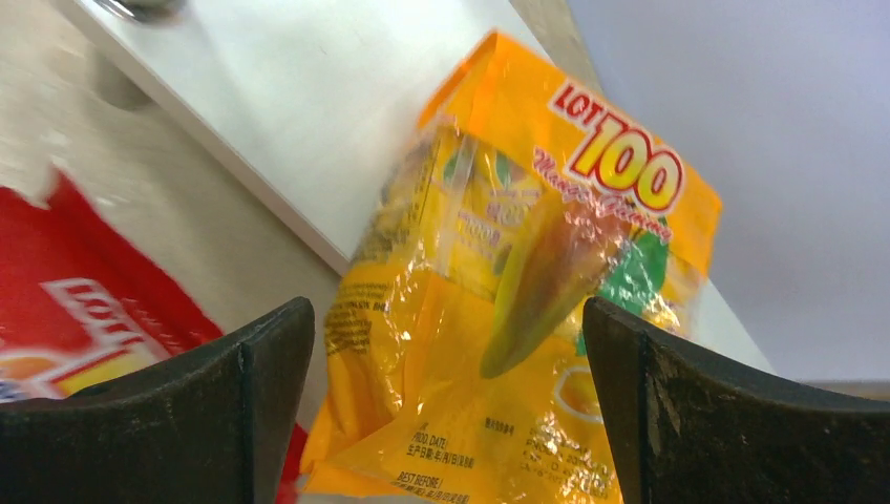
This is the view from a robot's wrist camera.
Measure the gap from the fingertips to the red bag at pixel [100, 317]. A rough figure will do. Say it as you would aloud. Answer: Ninety-eight millimetres
